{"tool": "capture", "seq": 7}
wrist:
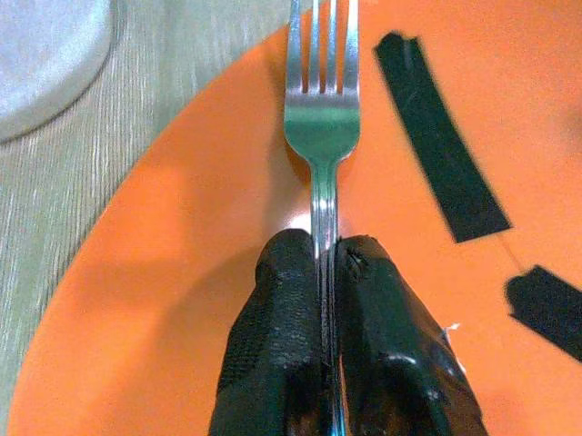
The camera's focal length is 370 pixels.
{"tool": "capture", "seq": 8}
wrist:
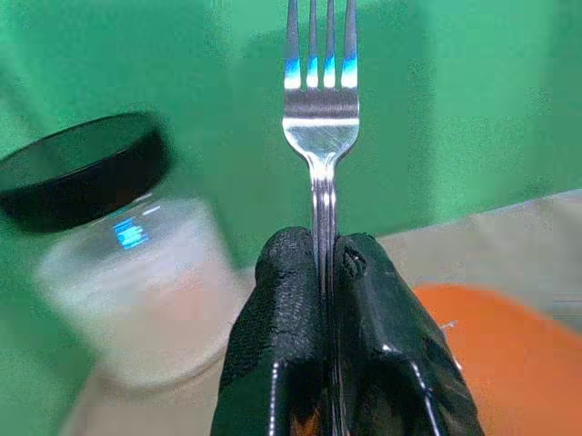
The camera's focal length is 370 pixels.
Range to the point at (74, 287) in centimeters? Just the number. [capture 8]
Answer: 19.4
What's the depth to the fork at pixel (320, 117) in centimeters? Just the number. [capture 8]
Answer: 10.7
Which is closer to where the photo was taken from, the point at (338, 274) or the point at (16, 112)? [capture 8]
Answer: point at (338, 274)
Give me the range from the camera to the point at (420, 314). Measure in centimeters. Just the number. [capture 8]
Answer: 6.4
